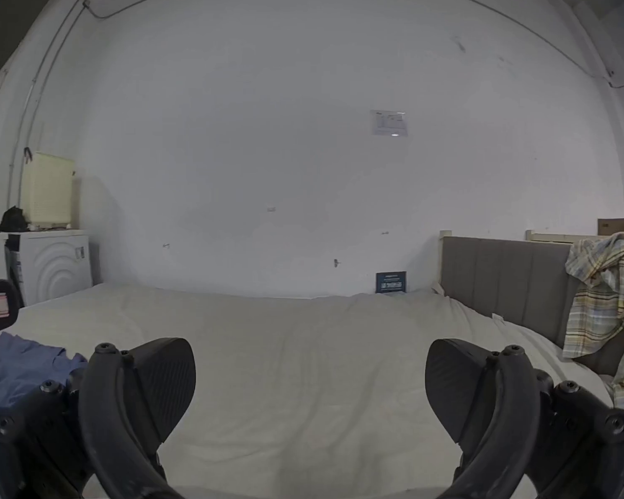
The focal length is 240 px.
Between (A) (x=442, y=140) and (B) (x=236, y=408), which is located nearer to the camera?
(B) (x=236, y=408)

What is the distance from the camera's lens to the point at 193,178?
119.7cm

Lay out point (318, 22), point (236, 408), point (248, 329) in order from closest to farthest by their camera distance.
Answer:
point (236, 408), point (248, 329), point (318, 22)

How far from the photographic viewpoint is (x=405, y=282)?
1.263m

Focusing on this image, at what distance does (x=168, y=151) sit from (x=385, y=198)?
51.18 inches

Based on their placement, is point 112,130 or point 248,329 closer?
point 248,329

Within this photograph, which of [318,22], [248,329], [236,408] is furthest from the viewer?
[318,22]

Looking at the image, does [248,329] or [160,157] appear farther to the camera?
[160,157]

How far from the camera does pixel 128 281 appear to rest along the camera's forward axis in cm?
124.1

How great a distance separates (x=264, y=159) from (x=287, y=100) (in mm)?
378

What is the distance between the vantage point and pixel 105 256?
1227mm

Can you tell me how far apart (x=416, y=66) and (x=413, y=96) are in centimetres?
26.2

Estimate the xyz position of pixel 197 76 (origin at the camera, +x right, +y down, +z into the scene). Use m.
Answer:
(-0.740, -1.089, 1.135)

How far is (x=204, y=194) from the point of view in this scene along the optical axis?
1.206 meters

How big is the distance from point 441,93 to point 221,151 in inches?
56.44

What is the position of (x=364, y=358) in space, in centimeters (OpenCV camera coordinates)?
(14.1, 29.8, 59.8)

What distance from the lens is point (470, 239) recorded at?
0.906m

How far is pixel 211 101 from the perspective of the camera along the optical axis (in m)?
1.156

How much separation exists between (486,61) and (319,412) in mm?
2366

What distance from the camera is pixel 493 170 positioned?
47.95 inches

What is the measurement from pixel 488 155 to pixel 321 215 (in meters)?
1.201

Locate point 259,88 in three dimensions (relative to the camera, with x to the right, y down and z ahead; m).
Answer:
(-0.309, -0.930, 1.155)

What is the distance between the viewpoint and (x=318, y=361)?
59.6cm
